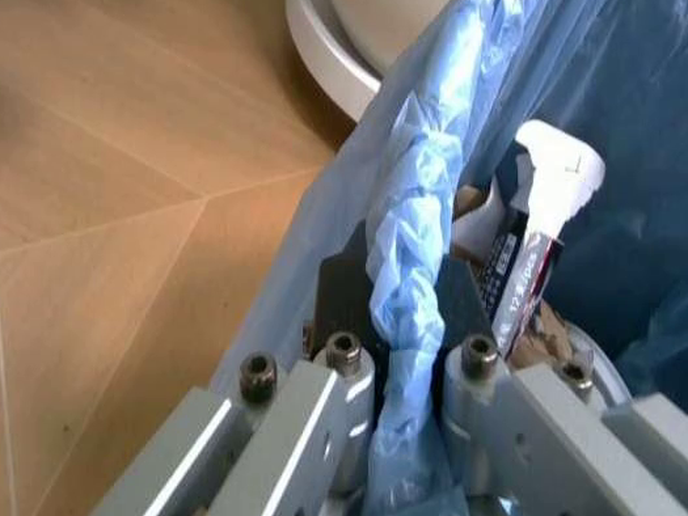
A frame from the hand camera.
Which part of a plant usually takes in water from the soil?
The roots
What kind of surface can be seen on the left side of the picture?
It is a brown wood-look floor with visible seams.
What is the depth value of the surface at (440,372)?
Around 9.8 centimeters.
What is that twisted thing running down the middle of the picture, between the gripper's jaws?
A twisted plastic bag
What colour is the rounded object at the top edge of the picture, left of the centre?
It is white or off-white.
